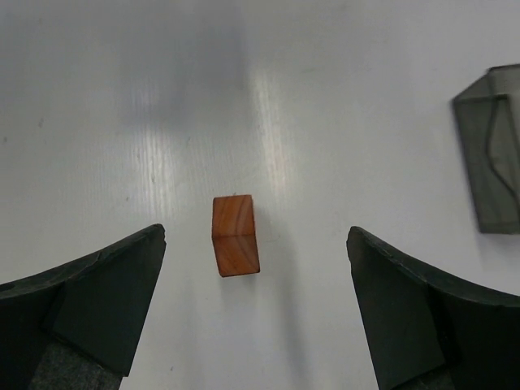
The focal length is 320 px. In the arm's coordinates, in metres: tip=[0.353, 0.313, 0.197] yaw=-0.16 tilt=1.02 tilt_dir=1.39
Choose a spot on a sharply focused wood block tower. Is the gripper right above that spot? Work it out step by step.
Sharply focused wood block tower: at (236, 236)
Spot straight below the gripper: (256, 235)
Gap right in the picture ≈ -0.015 m
Gap up in the picture ≈ -0.001 m
Picture right, in the arm's axes = (cos(yaw), sin(yaw)) = (cos(-0.16), sin(-0.16)) = (0.987, -0.159)
Picture up, in the arm's axes = (-sin(yaw), cos(yaw)) = (0.159, 0.987)
Move = gap right × picture right + gap up × picture up = -0.015 × (0.987, -0.159) + (-0.001) × (0.159, 0.987) = (-0.015, 0.001) m
Goal = tip + move = (0.353, 0.313) + (-0.015, 0.001) = (0.338, 0.314) m
Distance to move = √((-0.015)² + 0.001²) = 0.015 m
Lined up (within 0.02 m)? 0.015 < 0.02, so yes
